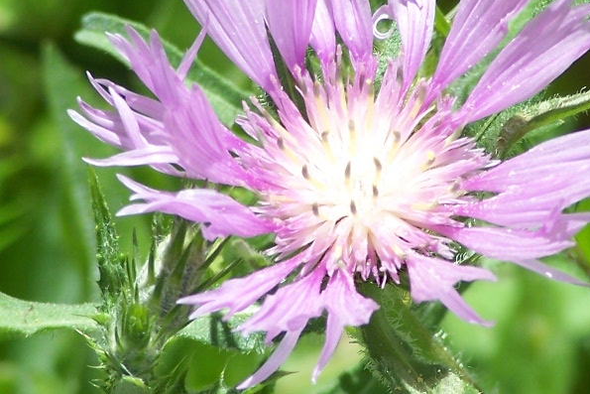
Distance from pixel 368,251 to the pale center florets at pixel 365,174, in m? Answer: Looks like 0.009 m.
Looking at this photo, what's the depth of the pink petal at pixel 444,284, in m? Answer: Close to 0.105 m.
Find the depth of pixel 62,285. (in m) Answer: I'd estimate 0.185 m.
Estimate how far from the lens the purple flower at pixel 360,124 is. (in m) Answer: The purple flower at pixel 360,124 sits about 0.124 m away.
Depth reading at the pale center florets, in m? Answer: The pale center florets sits about 0.122 m away.
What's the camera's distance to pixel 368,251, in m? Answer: Pixel 368,251 sits about 0.116 m away.
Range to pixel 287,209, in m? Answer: It's roughly 0.118 m from the lens.
